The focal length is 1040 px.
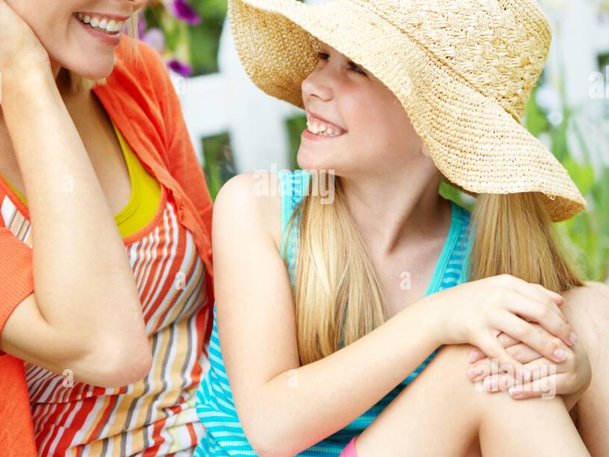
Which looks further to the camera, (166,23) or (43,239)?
(166,23)

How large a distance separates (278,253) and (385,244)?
0.79 feet

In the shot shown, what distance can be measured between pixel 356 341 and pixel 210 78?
1.74 m

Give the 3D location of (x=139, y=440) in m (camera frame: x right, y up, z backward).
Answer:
(-0.32, -0.41, -1.99)

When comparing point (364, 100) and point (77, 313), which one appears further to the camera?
point (364, 100)

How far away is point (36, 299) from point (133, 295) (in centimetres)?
16

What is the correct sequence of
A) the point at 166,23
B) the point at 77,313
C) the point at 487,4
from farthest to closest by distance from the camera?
the point at 166,23 > the point at 487,4 > the point at 77,313

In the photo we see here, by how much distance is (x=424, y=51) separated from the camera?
6.35ft

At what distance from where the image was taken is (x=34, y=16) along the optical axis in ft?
5.89

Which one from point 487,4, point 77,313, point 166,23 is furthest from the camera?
point 166,23

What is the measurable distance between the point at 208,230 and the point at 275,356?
0.52 m

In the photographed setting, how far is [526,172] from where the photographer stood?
6.27 feet

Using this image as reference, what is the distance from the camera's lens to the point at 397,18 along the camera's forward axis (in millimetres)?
1927

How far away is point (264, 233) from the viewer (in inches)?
77.4

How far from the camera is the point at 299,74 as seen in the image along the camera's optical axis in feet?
7.29

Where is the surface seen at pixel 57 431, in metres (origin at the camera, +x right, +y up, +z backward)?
(-0.46, -0.38, -1.93)

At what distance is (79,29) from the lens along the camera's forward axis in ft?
6.04

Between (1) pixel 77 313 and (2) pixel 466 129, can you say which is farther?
(2) pixel 466 129

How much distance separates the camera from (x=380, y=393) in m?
1.77

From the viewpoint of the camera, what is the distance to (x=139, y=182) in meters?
2.04

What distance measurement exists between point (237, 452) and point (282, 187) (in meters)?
0.52

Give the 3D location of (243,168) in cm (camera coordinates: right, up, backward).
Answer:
(-20, 20, -346)

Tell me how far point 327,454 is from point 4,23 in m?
0.97
